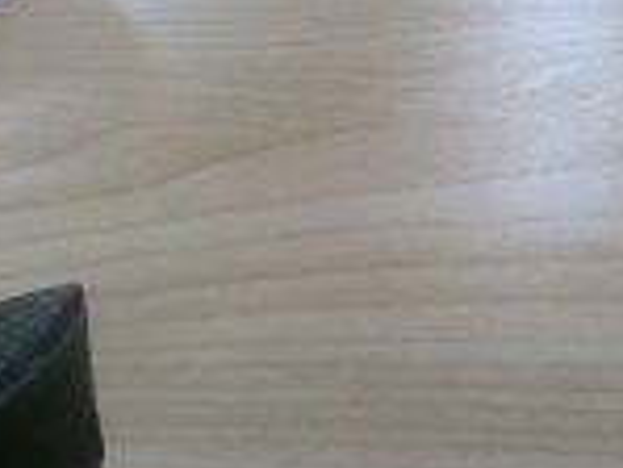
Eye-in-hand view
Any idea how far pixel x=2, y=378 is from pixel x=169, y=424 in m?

0.076 m

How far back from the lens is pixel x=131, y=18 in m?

0.254 m

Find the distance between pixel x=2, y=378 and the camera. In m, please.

0.078 m

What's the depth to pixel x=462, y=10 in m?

0.238 m

